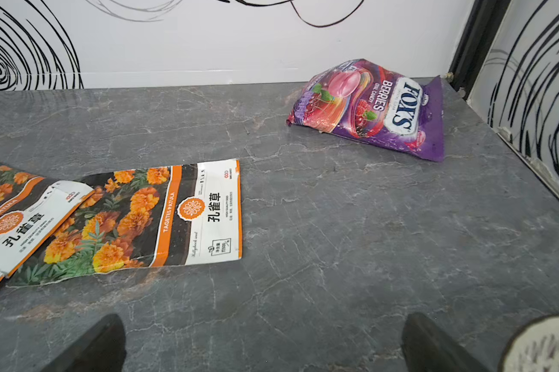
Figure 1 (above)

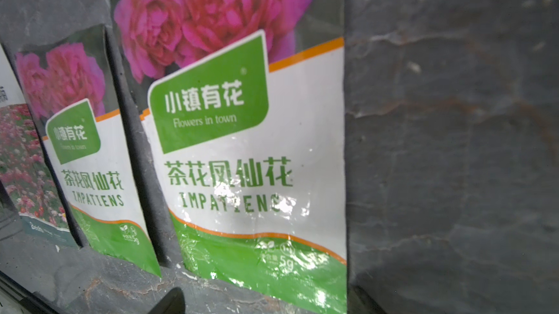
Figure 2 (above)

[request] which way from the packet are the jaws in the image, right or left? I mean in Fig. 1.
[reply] Left.
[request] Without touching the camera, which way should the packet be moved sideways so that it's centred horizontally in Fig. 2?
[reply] Right.
